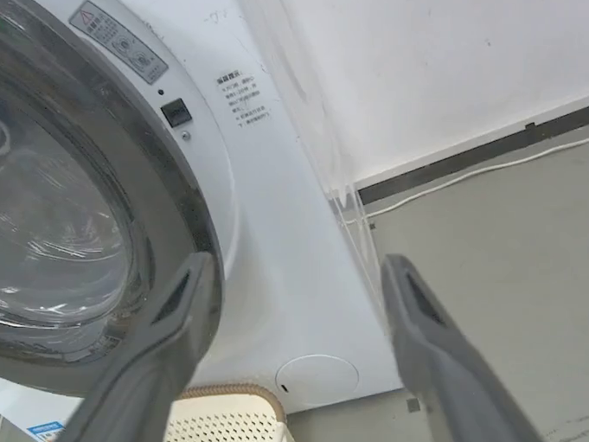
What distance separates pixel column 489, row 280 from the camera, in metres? Estimated at 0.715 metres.
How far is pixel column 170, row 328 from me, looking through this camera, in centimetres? Depth: 8.5 centimetres.
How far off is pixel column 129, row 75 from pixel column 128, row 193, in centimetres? It's about 11.1 centimetres.
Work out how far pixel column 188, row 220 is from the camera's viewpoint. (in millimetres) Estimated at 358 millimetres.
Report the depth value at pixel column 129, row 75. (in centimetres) 38.1 centimetres, roughly.
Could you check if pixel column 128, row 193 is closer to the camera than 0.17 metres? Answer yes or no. No.
